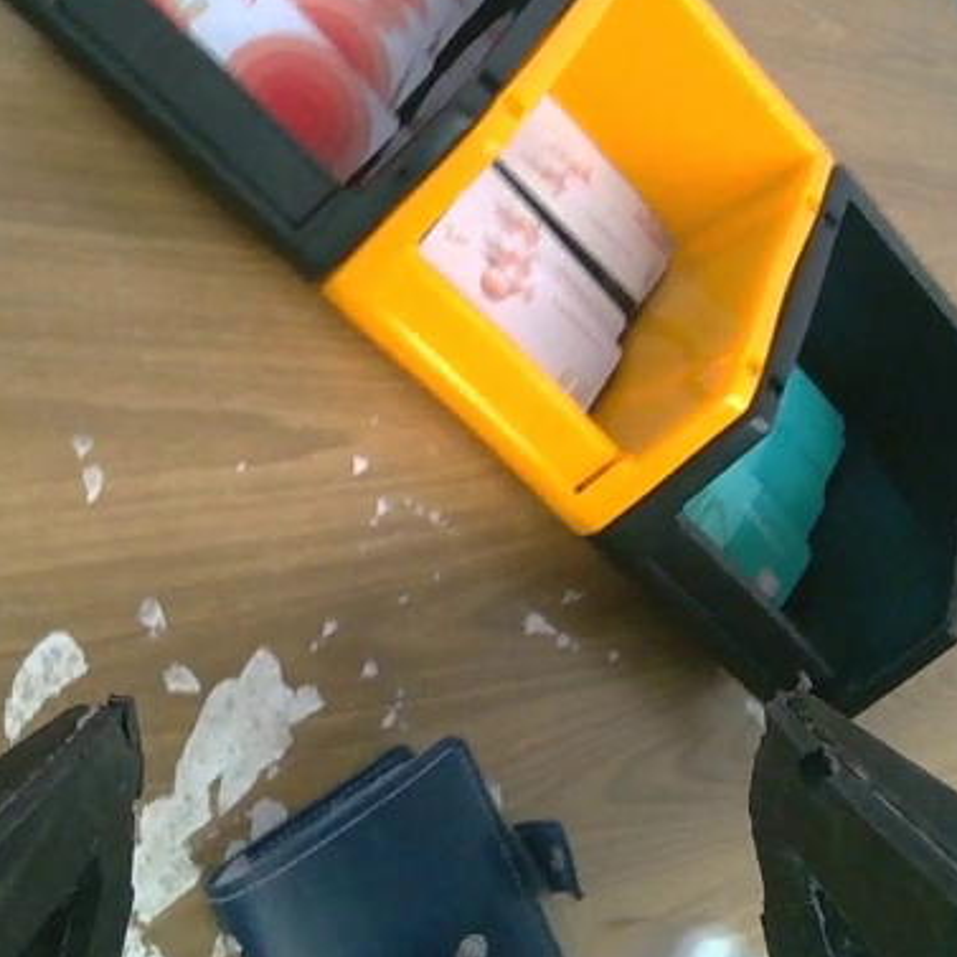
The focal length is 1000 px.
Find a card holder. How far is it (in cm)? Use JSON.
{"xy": [397, 889], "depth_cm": 25.5}
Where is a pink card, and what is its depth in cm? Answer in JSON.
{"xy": [554, 158], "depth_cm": 39.0}
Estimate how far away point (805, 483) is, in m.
0.424
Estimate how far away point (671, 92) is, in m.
0.385
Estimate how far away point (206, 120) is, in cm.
27.7
